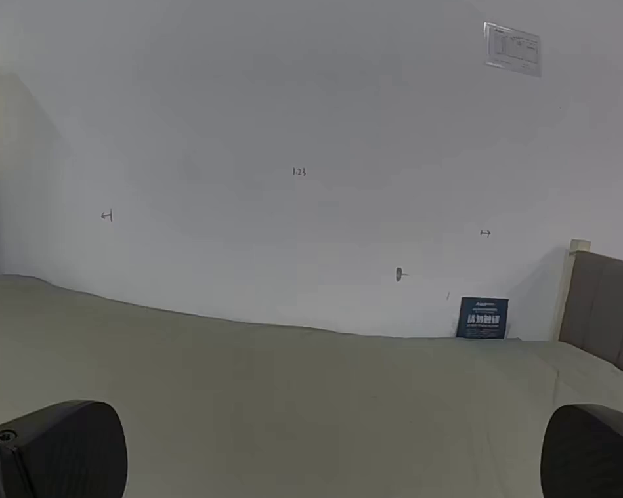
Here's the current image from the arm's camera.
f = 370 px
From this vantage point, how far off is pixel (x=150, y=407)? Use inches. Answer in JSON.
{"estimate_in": 23.1}

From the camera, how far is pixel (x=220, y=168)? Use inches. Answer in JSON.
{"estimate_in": 43.6}

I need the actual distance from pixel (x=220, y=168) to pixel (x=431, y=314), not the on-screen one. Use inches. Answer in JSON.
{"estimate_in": 31.7}

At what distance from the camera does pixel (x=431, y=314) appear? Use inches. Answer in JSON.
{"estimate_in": 44.9}

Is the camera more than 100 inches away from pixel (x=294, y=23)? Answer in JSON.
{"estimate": false}

